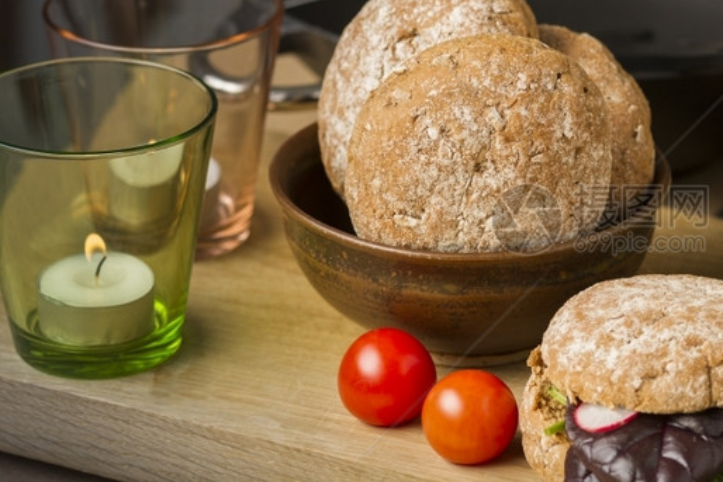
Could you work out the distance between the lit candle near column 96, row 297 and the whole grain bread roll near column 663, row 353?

20.9 centimetres

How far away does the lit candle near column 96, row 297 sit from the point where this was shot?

73.3 centimetres

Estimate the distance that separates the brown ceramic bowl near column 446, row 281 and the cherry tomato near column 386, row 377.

3.8 centimetres

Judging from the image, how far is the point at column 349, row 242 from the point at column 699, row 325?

12.7 centimetres

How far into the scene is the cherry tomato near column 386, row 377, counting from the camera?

70.3 centimetres

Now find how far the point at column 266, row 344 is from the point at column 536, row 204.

12.4 centimetres

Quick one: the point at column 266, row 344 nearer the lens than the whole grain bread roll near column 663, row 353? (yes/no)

no

